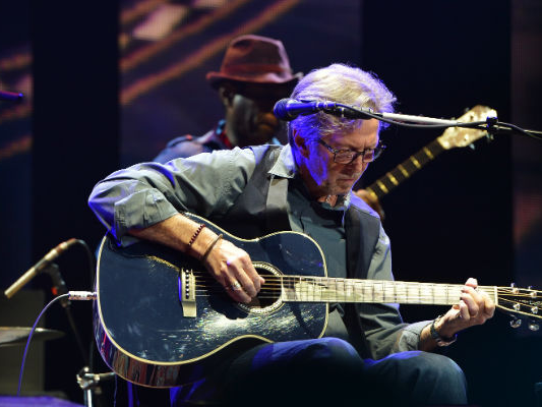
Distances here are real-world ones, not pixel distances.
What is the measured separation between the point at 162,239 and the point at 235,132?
14.0 feet

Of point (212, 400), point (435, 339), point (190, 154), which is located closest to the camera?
point (212, 400)

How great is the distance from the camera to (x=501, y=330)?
8.77 metres

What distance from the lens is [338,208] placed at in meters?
5.59

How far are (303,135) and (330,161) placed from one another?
6.4 inches

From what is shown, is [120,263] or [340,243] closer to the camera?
[120,263]

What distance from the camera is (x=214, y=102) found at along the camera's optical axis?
9.50 meters

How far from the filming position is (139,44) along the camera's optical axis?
9.13 metres

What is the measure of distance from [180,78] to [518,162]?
226 centimetres

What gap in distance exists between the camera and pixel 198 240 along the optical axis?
469 centimetres

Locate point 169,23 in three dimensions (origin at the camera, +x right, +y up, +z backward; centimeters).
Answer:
(-66, 117, -923)

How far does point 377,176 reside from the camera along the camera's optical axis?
9366 mm

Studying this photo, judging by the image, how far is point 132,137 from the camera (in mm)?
9091

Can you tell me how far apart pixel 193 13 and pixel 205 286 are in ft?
15.8

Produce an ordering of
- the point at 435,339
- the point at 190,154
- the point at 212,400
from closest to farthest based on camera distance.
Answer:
the point at 212,400 → the point at 435,339 → the point at 190,154

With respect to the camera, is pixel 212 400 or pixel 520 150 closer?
pixel 212 400

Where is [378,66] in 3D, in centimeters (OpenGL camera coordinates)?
(72, 91, -938)

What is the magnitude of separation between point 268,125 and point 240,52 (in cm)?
49

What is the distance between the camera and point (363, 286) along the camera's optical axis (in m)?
5.19

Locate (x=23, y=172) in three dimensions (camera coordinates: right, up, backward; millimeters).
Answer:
(-1515, 190, -8711)

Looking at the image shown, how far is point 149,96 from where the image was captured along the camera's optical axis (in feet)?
30.1

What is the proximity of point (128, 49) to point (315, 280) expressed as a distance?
4.40 meters
